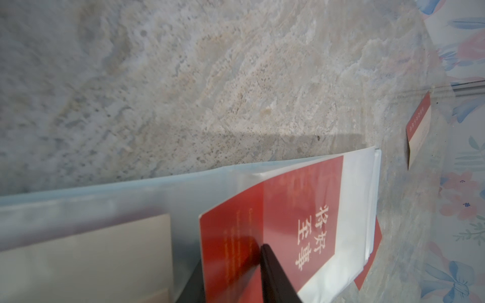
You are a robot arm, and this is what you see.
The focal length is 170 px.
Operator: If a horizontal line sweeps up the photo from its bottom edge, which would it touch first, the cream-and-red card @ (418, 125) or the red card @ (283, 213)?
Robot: the red card
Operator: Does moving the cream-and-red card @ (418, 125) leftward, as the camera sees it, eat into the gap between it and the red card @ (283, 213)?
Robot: yes
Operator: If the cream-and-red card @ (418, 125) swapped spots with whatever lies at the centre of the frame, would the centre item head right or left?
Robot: right
